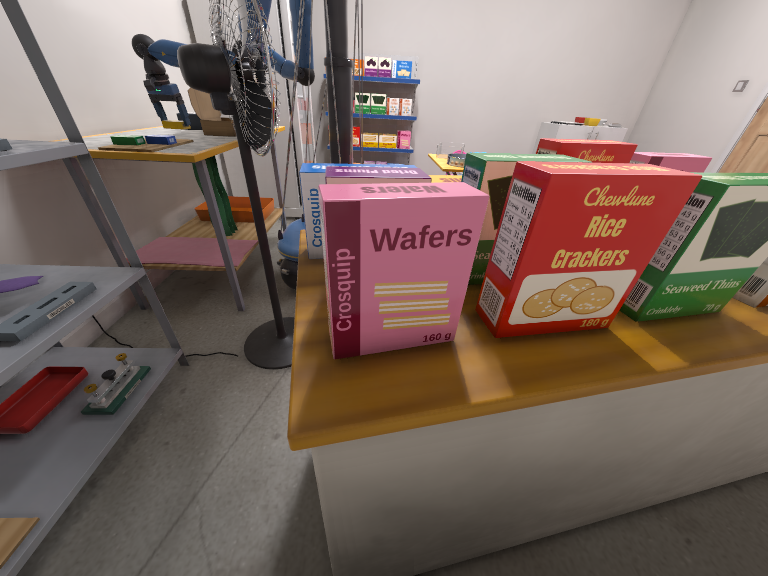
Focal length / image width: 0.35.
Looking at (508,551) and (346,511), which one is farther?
(508,551)

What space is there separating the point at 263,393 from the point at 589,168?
115.7 centimetres

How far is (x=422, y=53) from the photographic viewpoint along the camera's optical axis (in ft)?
10.386

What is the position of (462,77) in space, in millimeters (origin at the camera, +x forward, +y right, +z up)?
(3295, 898, 2408)

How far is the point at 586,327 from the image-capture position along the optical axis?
0.386 metres

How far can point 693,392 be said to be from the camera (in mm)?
437

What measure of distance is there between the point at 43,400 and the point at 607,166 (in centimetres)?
152.0

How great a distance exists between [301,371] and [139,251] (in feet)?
5.393

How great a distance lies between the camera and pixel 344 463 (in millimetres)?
331

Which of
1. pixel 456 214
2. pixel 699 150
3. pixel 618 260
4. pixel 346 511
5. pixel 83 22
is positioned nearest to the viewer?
pixel 456 214

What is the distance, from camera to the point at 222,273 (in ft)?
5.841

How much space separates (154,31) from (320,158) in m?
2.187

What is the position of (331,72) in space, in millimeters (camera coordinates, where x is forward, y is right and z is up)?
(1231, -224, 921)

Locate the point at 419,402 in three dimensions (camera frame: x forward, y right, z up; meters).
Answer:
(0.284, 0.035, -0.113)

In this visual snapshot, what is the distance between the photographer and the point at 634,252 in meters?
0.326

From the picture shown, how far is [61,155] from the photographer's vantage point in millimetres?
675

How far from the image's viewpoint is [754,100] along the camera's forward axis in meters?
2.485

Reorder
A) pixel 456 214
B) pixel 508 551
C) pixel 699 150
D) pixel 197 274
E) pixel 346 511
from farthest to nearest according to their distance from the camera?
pixel 699 150 → pixel 197 274 → pixel 508 551 → pixel 346 511 → pixel 456 214

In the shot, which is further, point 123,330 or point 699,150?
point 699,150

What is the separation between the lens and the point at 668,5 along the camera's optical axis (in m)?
3.012

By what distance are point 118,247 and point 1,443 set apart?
0.793m

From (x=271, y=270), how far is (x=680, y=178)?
3.572 ft

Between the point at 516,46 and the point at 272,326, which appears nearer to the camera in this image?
the point at 272,326
